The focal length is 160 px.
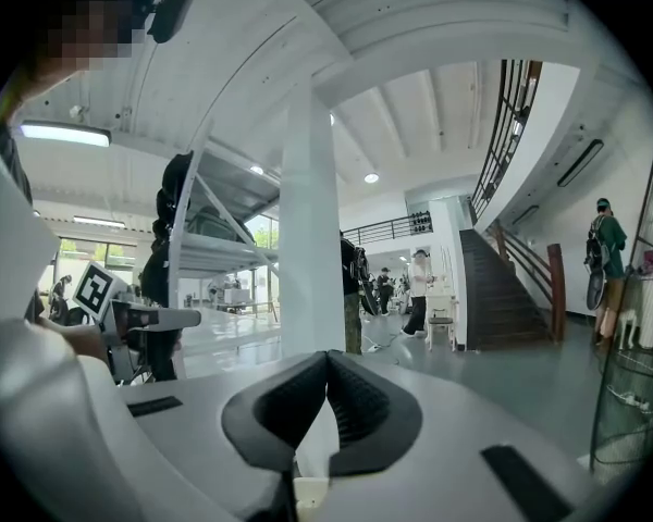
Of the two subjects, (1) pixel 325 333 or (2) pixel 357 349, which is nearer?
(1) pixel 325 333

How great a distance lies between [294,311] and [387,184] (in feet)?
25.051

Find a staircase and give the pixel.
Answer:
(515, 291)

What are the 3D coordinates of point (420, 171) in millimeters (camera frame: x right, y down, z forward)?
(4023, -3902, 5925)

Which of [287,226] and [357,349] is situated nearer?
[287,226]

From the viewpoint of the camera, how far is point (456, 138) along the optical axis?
171.49 inches

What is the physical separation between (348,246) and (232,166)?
154.0 cm

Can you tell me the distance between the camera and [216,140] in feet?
1.860

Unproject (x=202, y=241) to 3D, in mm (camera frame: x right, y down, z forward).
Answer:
(-497, -79, 565)

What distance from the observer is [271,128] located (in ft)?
4.049

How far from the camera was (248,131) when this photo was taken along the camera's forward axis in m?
1.348

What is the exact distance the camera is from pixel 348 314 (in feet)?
6.067

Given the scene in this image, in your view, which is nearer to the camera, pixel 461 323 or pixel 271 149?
pixel 271 149

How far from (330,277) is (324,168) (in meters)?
0.609

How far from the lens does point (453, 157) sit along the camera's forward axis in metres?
5.129

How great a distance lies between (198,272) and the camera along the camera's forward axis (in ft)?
4.263

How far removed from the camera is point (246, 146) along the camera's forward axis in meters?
1.456

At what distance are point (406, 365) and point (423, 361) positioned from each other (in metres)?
0.257
